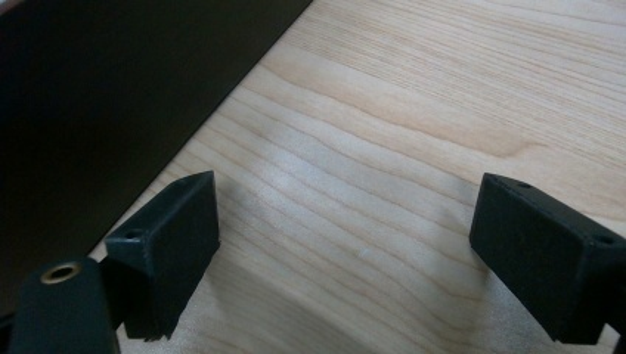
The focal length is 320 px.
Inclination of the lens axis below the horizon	63°
